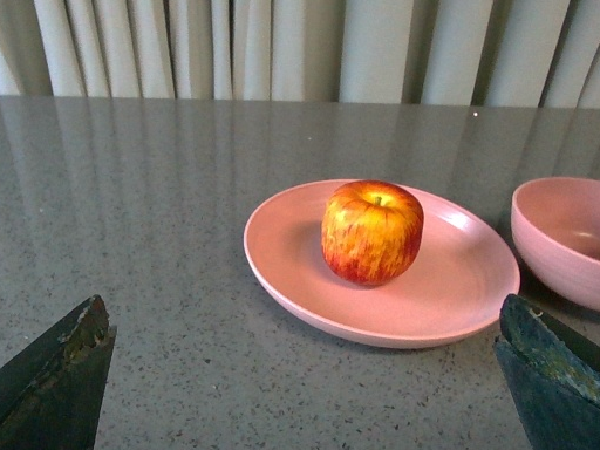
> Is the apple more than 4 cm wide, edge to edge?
Yes
